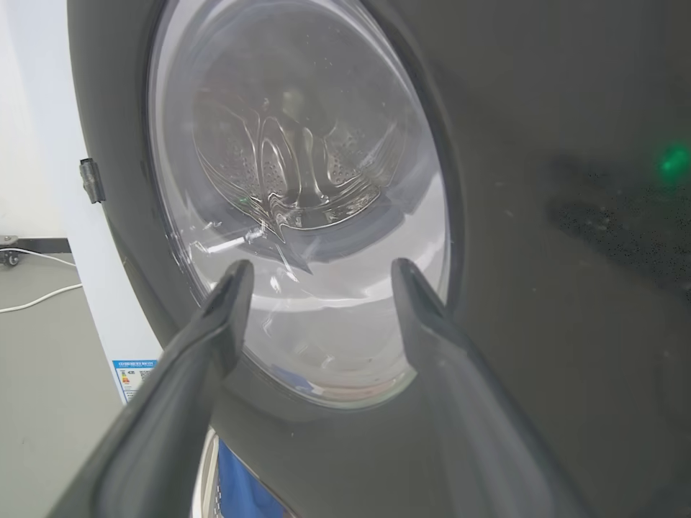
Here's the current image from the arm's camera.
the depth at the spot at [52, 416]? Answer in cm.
Approximately 59.1cm.
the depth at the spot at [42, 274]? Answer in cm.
Approximately 93.2cm.
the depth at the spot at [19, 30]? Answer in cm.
Approximately 30.1cm.
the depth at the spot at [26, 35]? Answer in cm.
Approximately 30.5cm.
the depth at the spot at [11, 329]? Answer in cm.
Approximately 75.2cm.
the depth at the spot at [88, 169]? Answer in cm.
Approximately 34.8cm.
